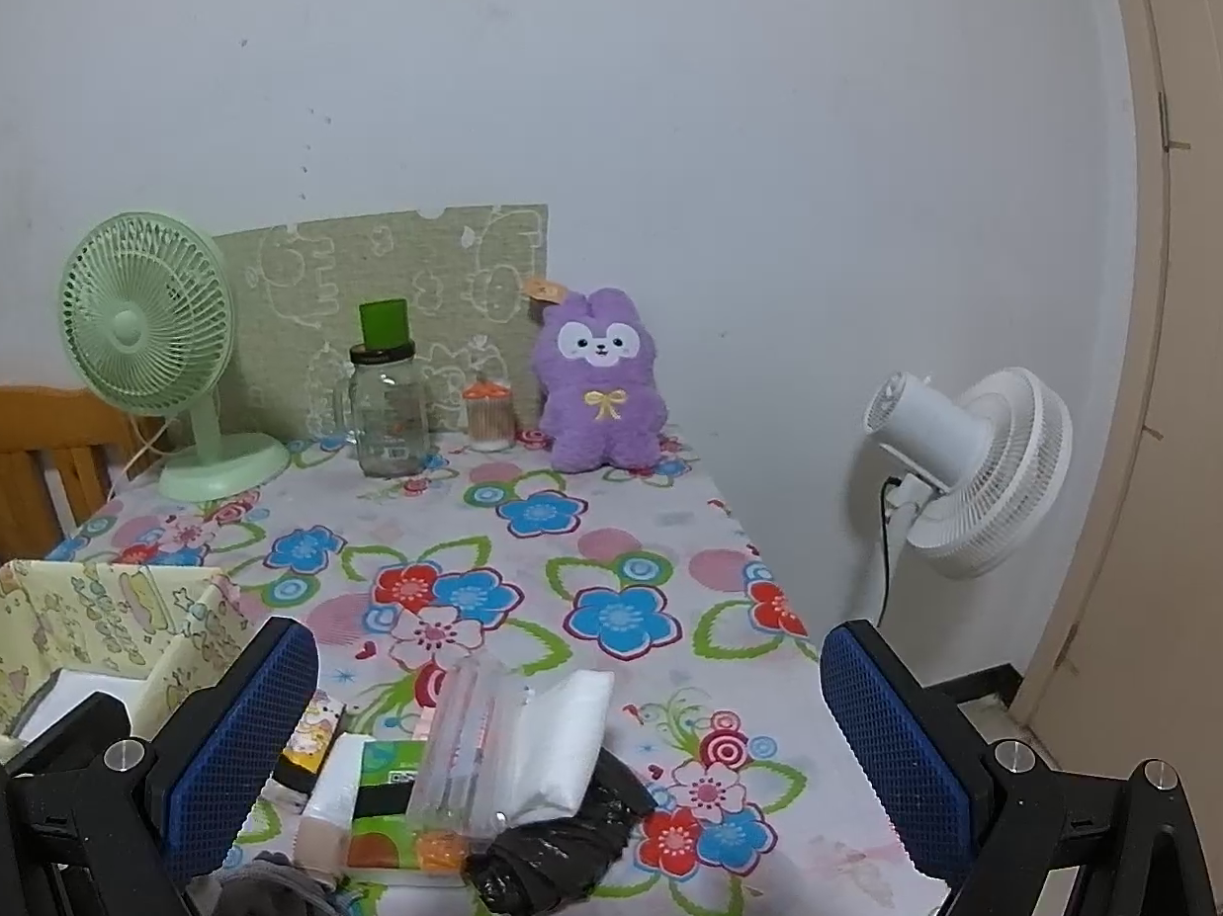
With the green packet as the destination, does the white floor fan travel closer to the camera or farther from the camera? closer
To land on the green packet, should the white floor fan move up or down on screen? down
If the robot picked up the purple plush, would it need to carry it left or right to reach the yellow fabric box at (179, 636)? left
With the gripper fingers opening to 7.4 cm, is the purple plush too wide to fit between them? yes
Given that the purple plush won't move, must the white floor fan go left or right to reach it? left
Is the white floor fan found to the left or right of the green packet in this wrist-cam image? right
